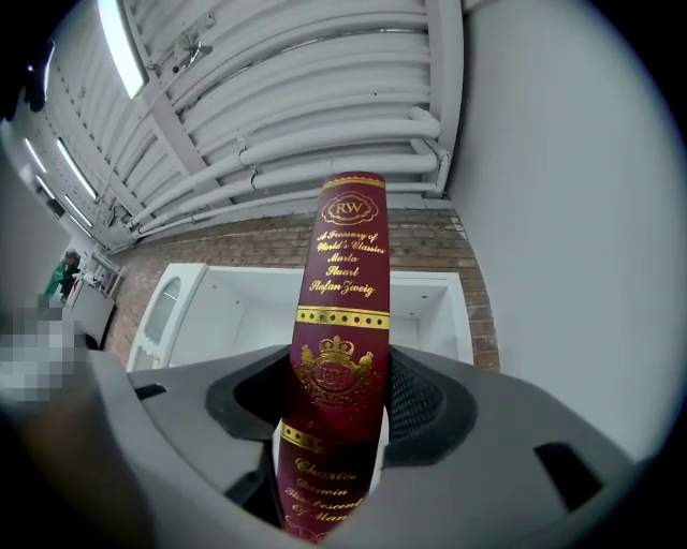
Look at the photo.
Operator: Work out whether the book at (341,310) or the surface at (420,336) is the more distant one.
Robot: surface at (420,336)
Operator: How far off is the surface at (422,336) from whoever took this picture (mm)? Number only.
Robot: 434
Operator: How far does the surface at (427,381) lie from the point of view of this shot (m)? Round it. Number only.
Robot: 0.05
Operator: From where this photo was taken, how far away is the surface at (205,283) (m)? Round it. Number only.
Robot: 0.44
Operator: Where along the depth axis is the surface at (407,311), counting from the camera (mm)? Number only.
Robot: 439
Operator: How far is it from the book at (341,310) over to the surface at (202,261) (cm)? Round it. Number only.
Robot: 137
